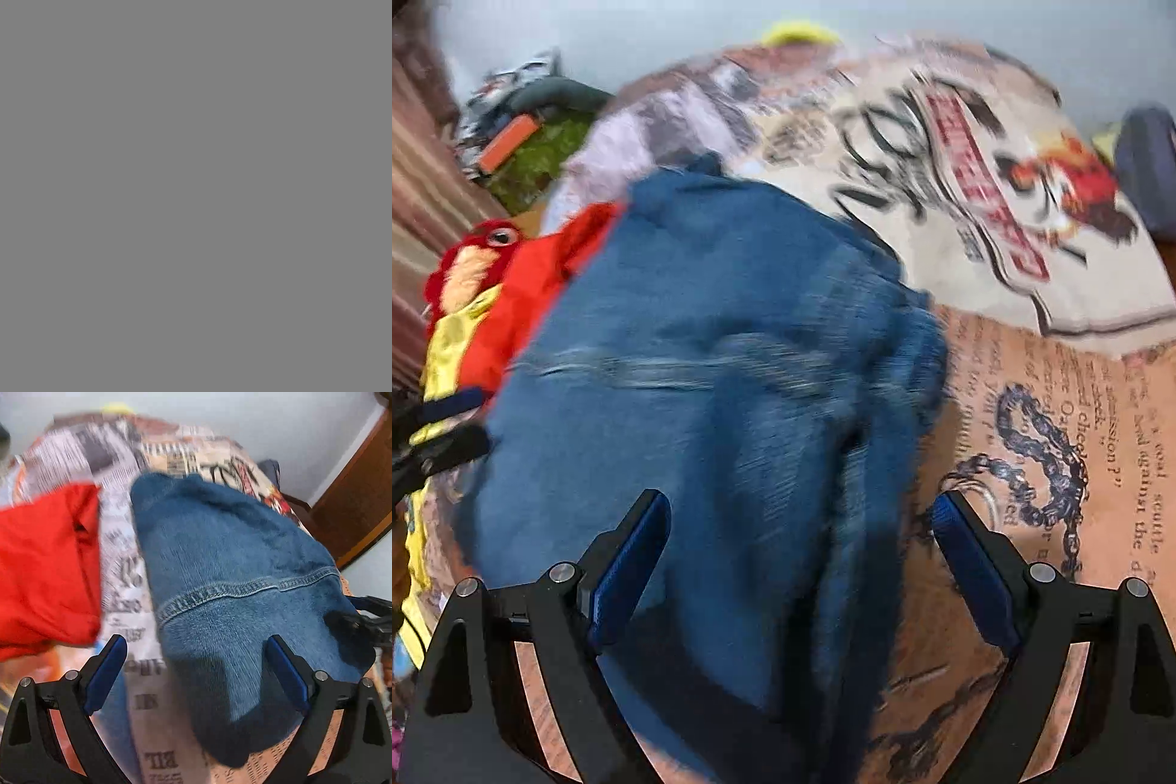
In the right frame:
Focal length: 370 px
> What distance separates pixel column 925, row 176 from the camera, in metres? Digits only.
0.27
> What distance separates pixel column 976, row 144 from the camera, in metres? Digits only.
0.26
> What distance separates pixel column 915, row 140 from the camera, in metres? Digits only.
0.27
> What distance separates pixel column 1048, row 260 from the camera, in metres? Digits only.
0.21
> What distance separates pixel column 614, row 119 from the camera, in metres? Digits only.
0.42
